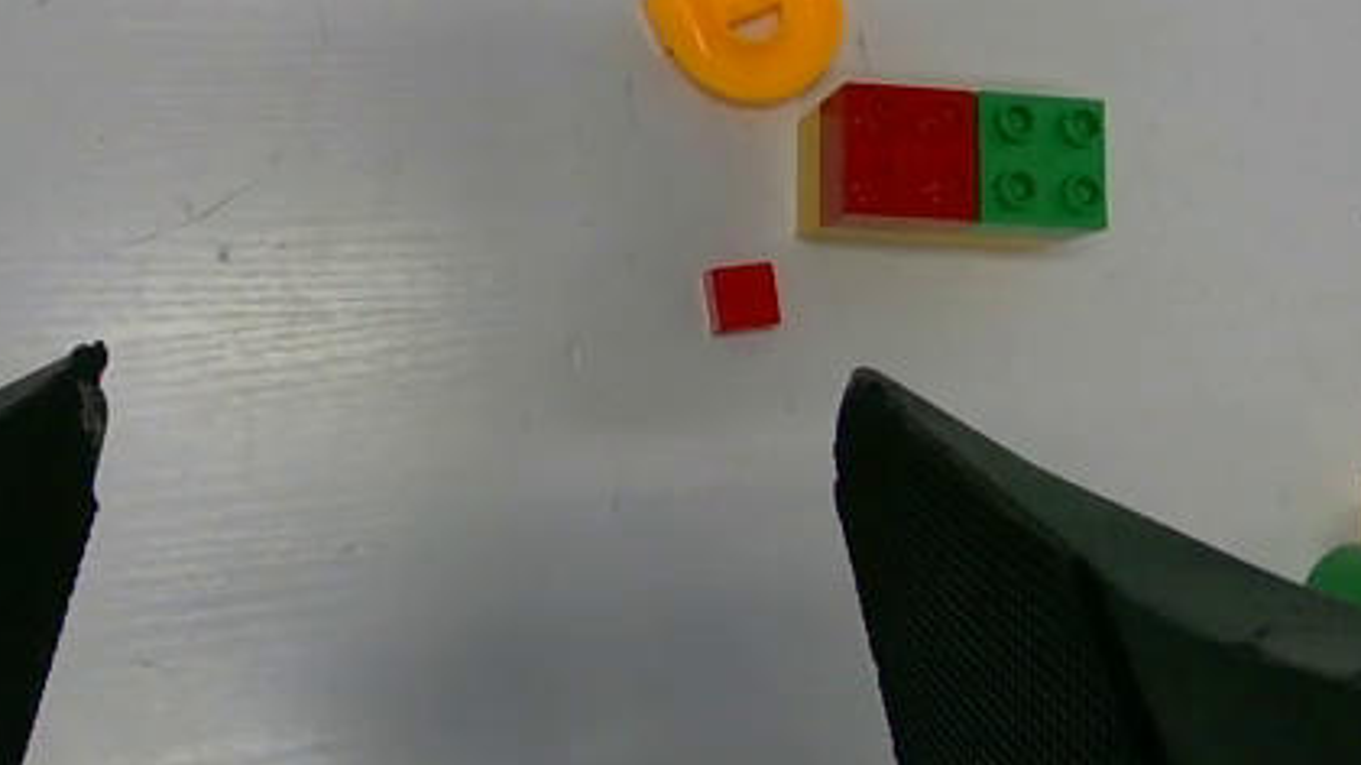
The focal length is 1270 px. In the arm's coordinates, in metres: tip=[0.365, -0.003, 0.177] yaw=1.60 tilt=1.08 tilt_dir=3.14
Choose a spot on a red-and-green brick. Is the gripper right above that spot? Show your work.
Red-and-green brick: pixel (957, 160)
Spot straight below the gripper: (447, 437)
Offset right in the image ≈ 0.118 m
Offset up in the image ≈ 0.065 m
Image right, in the arm's axes = (cos(yaw), sin(yaw)) = (cos(1.60), sin(1.60)) = (-0.029, 1.000)
Image up, in the arm's axes = (-sin(yaw), cos(yaw)) = (-1.000, -0.029)
Move = offset right * image right + offset up * image up = 0.118 * (-0.029, 1.000) + 0.065 * (-1.000, -0.029) = (-0.068, 0.116) m
Target = tip + move = (0.365, -0.003) + (-0.068, 0.116) = (0.297, 0.113) m
Length of the move = sqrt((-0.068)^2 + 0.116^2) = 0.134 m
Lined up (within 0.02 m)? 0.134 >= 0.02, so no
